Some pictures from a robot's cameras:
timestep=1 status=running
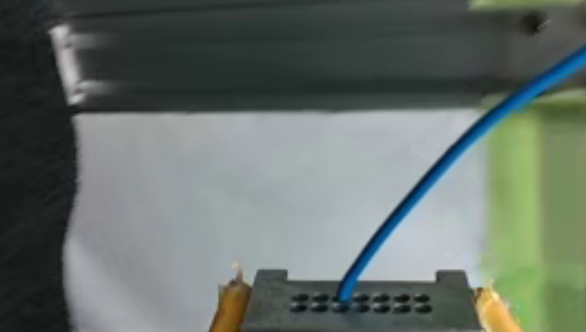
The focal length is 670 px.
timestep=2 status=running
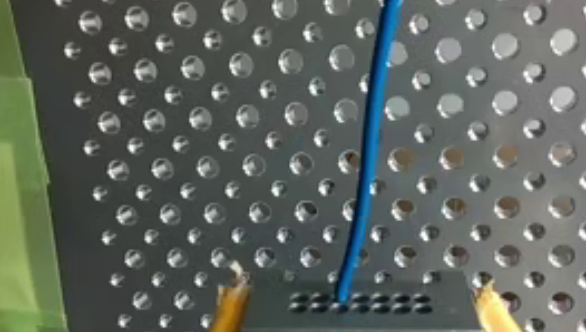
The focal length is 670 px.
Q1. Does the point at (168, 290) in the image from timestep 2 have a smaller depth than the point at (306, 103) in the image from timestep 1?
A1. Yes.

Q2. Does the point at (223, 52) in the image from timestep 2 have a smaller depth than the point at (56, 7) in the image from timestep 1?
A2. Yes.

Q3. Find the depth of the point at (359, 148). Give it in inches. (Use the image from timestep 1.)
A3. About 14.5 inches.

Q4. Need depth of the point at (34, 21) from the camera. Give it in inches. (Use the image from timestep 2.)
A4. About 11.2 inches.

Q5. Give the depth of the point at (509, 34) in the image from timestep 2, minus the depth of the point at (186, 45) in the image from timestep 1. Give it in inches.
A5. -6.8 inches.

